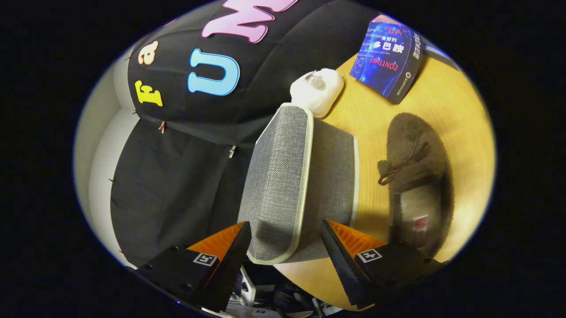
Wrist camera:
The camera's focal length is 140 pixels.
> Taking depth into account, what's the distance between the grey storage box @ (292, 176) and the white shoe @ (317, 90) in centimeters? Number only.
28.9
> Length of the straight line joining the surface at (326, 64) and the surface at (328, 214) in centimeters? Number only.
64.3
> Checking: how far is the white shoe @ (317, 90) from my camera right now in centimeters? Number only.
32.2
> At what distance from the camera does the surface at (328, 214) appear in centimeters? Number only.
19.3
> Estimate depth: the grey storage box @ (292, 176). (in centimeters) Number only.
17.0
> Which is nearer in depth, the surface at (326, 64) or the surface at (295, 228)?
surface at (295, 228)
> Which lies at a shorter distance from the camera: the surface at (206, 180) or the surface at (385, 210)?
surface at (385, 210)
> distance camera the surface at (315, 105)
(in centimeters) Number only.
34.7
